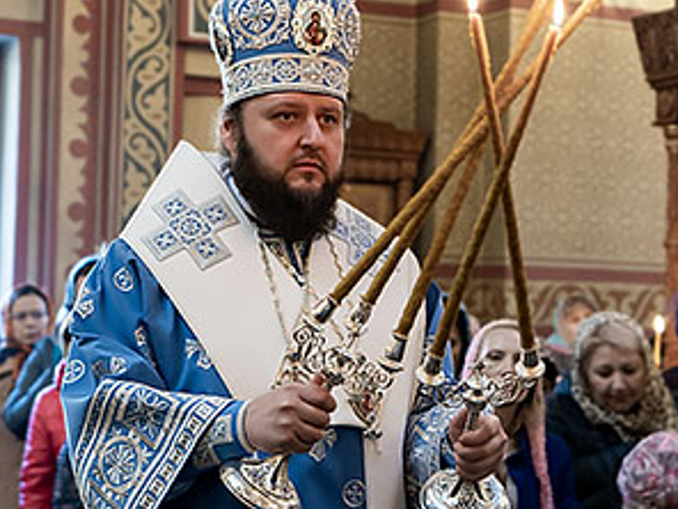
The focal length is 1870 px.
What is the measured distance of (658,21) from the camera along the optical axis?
967cm

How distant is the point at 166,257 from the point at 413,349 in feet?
1.41

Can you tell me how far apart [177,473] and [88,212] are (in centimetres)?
846

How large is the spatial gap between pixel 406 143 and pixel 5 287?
258 cm

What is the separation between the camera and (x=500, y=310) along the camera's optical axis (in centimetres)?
1154

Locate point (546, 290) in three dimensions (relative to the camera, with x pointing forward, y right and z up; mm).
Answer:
(11409, 1267, -217)

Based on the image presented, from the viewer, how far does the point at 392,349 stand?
261 cm

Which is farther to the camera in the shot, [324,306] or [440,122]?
[440,122]

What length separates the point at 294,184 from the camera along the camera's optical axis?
9.47 ft

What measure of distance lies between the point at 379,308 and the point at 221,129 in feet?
1.28

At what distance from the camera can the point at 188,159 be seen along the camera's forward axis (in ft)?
9.97

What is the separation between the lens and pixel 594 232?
38.1 ft

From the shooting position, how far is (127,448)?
107 inches

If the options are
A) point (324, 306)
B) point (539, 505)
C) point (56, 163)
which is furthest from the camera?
point (56, 163)

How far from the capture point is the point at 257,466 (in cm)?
249

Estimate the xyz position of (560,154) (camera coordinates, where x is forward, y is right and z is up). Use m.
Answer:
(11.51, 1.36, 0.61)

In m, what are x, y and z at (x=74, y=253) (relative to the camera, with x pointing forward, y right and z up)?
(10.92, -1.55, 0.01)

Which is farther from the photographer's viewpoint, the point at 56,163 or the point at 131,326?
the point at 56,163

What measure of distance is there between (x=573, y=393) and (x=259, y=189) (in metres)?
2.38

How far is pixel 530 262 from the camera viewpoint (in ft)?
38.0

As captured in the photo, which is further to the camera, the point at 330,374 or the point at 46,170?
the point at 46,170

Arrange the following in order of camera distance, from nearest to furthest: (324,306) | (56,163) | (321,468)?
(324,306) < (321,468) < (56,163)

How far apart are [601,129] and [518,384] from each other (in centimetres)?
930
